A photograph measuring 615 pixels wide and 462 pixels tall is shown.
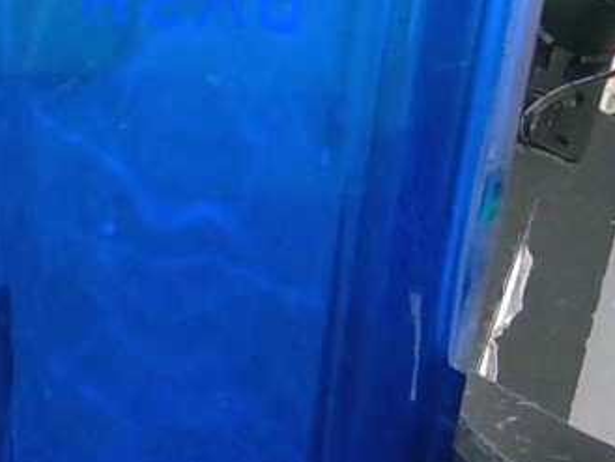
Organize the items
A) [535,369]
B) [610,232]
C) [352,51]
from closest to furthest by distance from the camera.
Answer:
1. [352,51]
2. [535,369]
3. [610,232]

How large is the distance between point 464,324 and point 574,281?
0.427m

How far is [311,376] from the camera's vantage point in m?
0.079

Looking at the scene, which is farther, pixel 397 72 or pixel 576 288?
pixel 576 288

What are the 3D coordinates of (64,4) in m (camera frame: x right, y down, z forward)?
(-0.020, -0.019, 0.066)

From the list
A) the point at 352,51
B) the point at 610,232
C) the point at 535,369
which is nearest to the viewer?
the point at 352,51

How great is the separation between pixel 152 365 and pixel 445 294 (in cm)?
2.9

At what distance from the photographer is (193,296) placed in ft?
0.246

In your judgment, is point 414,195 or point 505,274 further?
point 505,274

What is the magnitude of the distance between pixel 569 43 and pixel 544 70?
0.022m

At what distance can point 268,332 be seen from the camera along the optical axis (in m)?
0.077

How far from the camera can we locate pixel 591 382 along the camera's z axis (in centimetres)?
46.5

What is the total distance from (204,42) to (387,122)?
18mm

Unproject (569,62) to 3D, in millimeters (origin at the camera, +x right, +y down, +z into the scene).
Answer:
(165, -107, 533)

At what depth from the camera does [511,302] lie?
0.471 meters

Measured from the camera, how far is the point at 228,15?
0.068 metres

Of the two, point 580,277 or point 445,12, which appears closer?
point 445,12

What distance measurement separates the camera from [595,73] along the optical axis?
0.542 metres

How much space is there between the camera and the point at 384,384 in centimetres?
8.1

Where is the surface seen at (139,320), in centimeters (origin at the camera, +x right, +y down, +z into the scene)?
(-1.6, 0.8, 7.6)

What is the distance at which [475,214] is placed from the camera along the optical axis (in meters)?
0.078
